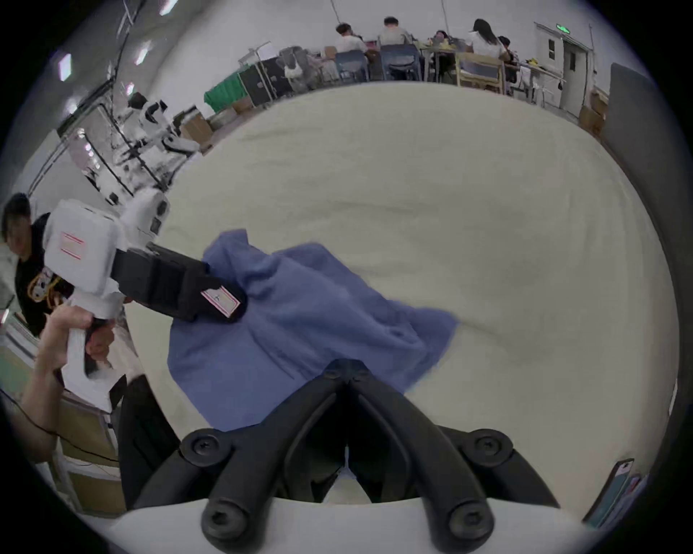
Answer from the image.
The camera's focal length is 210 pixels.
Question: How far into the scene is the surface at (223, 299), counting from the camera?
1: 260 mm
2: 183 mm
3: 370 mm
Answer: 2

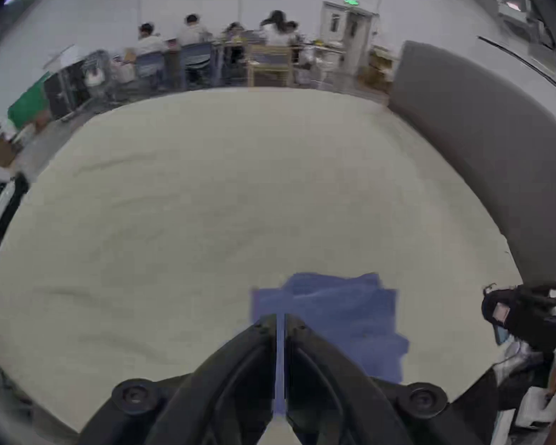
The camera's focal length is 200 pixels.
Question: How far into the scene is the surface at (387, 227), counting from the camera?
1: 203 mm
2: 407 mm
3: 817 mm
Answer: 2

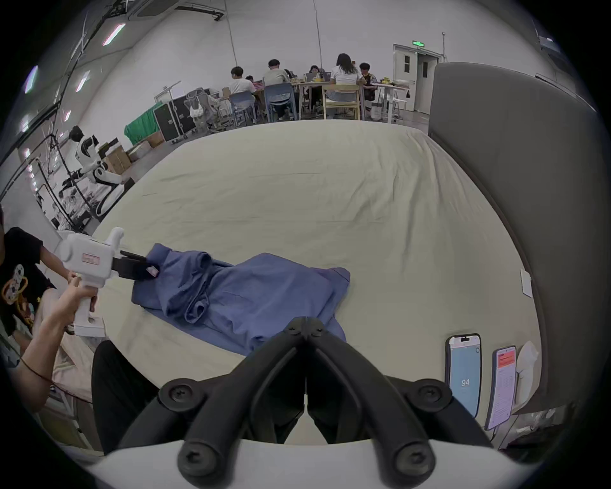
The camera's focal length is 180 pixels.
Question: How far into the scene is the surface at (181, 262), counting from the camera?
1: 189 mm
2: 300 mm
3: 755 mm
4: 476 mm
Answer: 2

